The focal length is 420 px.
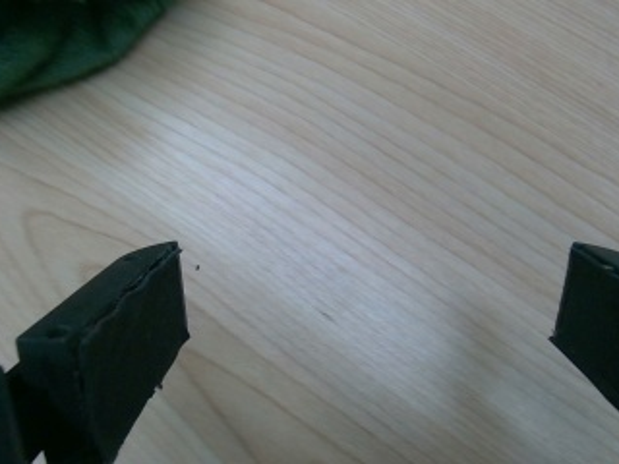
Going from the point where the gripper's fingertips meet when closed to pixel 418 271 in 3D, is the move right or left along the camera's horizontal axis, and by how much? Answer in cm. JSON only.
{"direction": "right", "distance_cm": 1.8}

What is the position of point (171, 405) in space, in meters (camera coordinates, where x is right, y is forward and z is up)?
(-0.037, 0.115, -0.047)

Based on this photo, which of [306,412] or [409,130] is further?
[409,130]

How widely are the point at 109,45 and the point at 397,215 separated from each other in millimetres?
117

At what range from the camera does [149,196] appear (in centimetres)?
13.8

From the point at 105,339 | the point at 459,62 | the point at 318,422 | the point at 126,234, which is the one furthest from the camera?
the point at 459,62

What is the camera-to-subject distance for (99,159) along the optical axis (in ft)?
0.47

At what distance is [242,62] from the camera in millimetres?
157

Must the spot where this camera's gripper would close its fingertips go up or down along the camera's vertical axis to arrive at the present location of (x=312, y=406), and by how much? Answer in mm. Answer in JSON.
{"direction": "down", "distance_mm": 39}

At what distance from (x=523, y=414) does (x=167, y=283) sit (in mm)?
99

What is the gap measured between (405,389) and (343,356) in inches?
0.76

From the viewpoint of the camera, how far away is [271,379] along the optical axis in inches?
4.60

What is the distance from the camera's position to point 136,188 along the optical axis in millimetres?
139

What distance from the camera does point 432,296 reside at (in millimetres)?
123

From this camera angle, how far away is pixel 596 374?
7.9cm

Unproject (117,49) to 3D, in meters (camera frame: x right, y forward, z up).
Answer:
(-0.069, 0.154, 0.066)

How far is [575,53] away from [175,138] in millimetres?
152

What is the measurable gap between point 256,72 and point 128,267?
0.10 metres

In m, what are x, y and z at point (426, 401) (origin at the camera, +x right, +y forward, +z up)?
(0.032, 0.113, -0.047)

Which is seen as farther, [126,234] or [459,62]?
[459,62]

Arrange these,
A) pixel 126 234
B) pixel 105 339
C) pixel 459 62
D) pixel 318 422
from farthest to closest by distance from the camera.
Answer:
pixel 459 62, pixel 126 234, pixel 318 422, pixel 105 339

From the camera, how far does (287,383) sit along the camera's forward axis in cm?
11.6

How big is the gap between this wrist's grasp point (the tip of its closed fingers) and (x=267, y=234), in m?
0.04

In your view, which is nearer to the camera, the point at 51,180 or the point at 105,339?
the point at 105,339

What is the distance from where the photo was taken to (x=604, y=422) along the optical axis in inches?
4.32

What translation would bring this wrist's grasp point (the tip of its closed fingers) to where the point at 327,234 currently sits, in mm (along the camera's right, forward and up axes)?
(-10, 19, 8)

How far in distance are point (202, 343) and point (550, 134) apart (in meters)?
0.13
